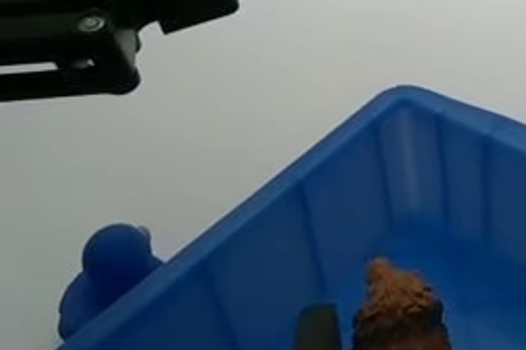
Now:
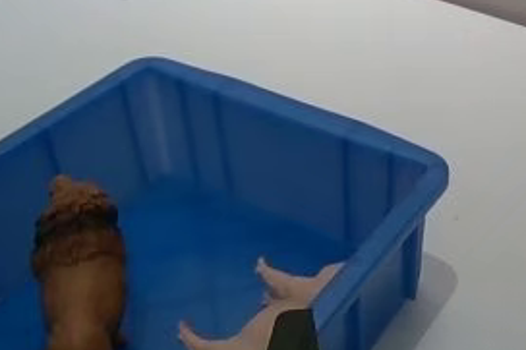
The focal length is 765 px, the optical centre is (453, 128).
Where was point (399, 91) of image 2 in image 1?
out of view
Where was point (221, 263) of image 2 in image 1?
[485, 335]
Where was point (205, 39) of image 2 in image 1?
[436, 40]
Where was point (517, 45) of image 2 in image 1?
out of view
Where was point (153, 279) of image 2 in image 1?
out of view
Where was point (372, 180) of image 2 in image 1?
out of view
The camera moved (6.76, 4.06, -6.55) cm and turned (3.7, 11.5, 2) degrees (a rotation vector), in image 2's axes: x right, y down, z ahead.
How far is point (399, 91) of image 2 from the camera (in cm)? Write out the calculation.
Same point in image 1: out of view, so can't triangulate
Depth by eye ≈ 50.9 cm
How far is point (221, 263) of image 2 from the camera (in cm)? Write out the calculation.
Same point in image 1: (485, 335)
Lens distortion: small
Corrected for the turn = (485, 335) rotated by (-3.7, -11.5, -2) degrees = (338, 393)
Shift in y = 393 - 263 = 130 px
Pixels from centre = 393 - 128 = 265 px
Depth = (focal length · move down - pixels from centre · move ahead) / shift = (765 · 4.06 - 265 · (-6.55)) / 130 = (3105.9 - (-1735.75)) / 130 = 4841.65 / 130 = 37.2 cm
